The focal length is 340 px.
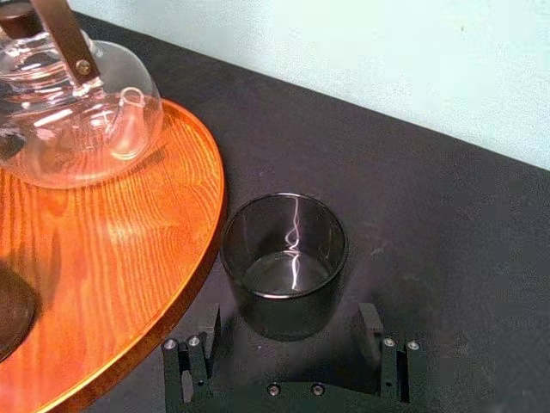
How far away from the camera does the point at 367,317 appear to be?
0.164 meters

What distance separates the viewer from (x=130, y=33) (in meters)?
0.518

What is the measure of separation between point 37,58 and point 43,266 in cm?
14.9

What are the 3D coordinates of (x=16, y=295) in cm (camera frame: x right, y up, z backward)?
(-15.3, -4.9, -19.7)

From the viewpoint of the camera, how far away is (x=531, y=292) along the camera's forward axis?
0.209 m

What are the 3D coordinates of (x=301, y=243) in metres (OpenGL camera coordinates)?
(0.016, -0.021, -0.227)

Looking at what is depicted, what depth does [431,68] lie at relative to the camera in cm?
29.0

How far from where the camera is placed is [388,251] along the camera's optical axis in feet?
0.769

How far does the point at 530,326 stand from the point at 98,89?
32.3 cm

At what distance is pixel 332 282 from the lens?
16.4 centimetres

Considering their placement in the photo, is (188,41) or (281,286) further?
(188,41)

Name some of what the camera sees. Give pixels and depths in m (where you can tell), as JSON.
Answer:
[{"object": "tray", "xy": [130, 285], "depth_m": 0.224}, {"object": "glass", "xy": [285, 259]}]

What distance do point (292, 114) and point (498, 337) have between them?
0.258 metres

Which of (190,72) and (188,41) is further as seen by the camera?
(188,41)

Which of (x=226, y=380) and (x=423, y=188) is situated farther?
(x=423, y=188)

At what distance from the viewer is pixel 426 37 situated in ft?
0.909

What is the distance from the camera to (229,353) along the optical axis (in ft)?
0.641

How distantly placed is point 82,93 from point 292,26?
0.217 metres
